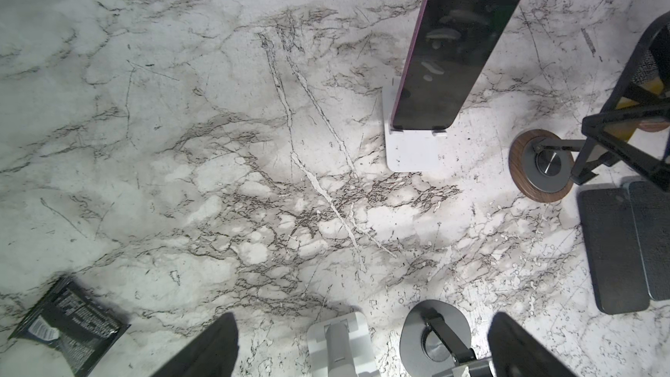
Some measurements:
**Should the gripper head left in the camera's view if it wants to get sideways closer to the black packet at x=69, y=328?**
Yes.

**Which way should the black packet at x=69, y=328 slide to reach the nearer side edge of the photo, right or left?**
Left.

